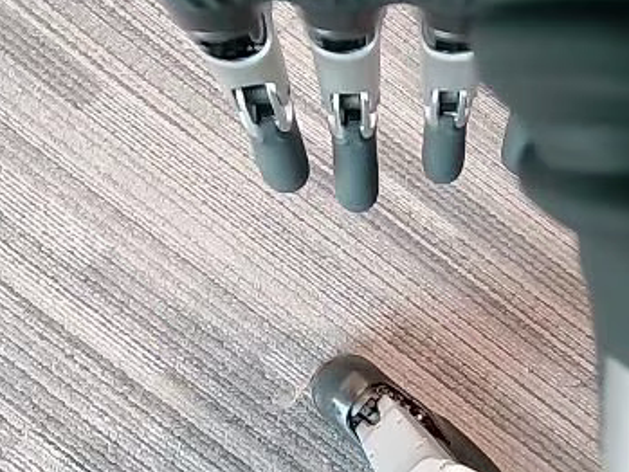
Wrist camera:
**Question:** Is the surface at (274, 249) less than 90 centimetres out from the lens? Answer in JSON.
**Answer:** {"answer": true}

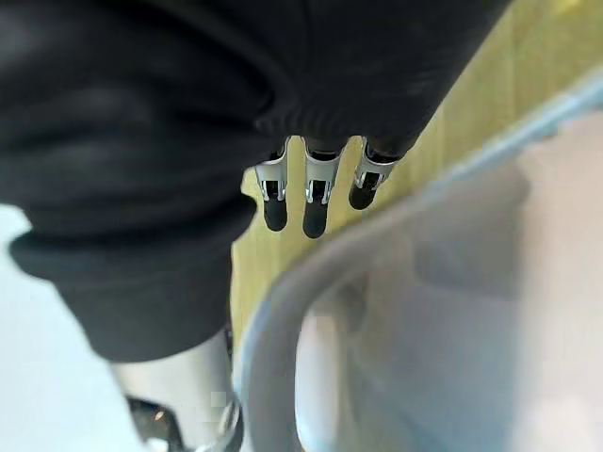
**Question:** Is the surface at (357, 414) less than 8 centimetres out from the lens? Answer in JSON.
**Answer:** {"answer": false}

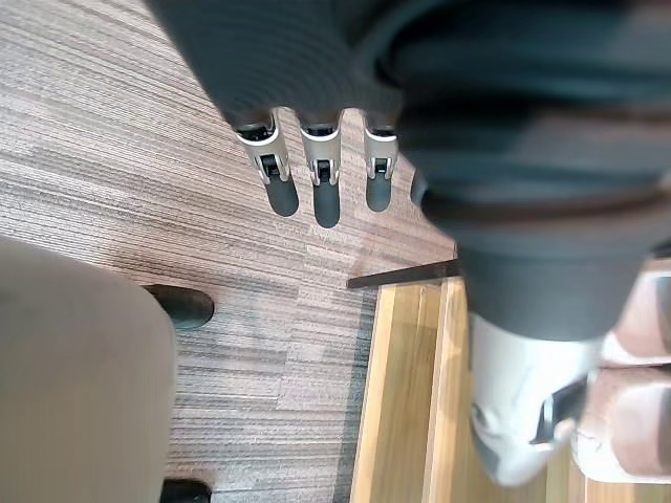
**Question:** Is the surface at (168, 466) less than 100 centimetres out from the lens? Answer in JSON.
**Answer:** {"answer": true}

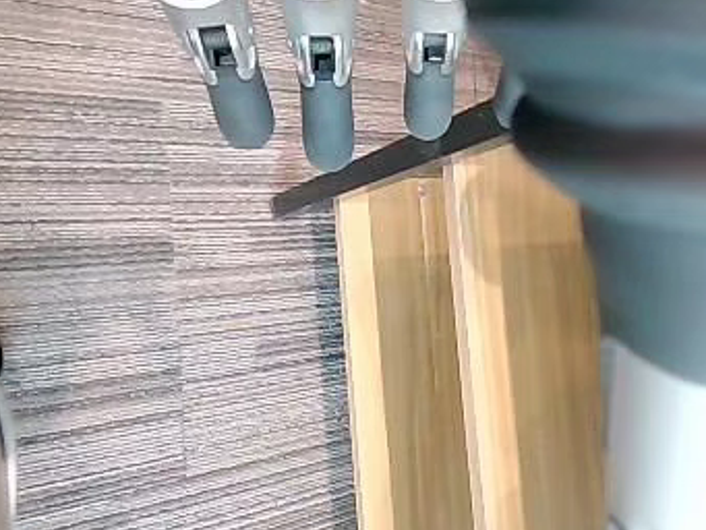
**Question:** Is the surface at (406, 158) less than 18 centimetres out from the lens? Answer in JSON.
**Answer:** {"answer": false}

